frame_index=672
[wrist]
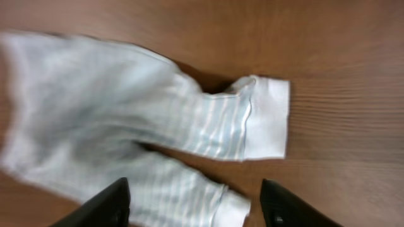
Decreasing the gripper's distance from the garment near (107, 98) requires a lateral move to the left.
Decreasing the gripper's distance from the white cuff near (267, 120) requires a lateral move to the right.
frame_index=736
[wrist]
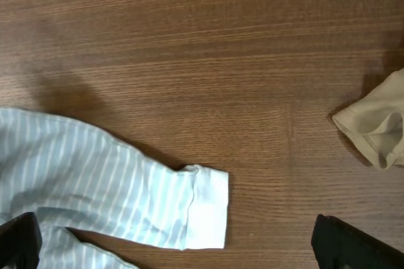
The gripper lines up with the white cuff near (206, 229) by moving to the right.
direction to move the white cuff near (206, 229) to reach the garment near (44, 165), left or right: left
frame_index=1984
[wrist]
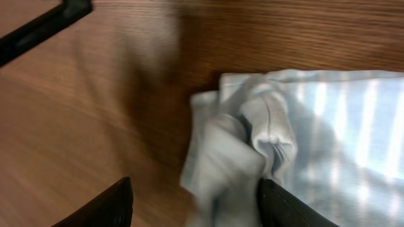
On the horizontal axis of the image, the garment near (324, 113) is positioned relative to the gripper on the right.
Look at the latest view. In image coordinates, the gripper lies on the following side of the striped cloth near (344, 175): left.
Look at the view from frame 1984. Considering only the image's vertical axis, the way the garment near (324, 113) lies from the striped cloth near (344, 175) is up.
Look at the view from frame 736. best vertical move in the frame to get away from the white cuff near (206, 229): up
